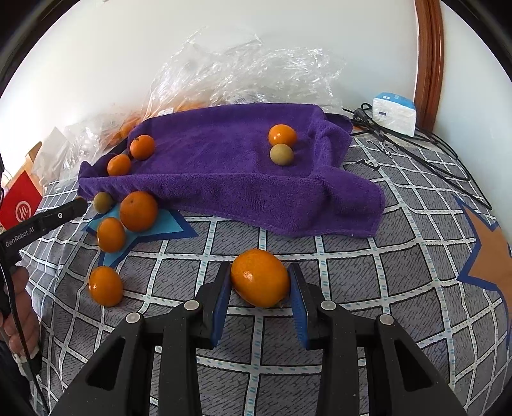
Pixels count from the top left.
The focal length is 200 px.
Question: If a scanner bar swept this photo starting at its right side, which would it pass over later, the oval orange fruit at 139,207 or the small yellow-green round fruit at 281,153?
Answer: the oval orange fruit

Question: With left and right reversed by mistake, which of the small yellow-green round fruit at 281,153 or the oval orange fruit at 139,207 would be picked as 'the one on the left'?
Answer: the small yellow-green round fruit

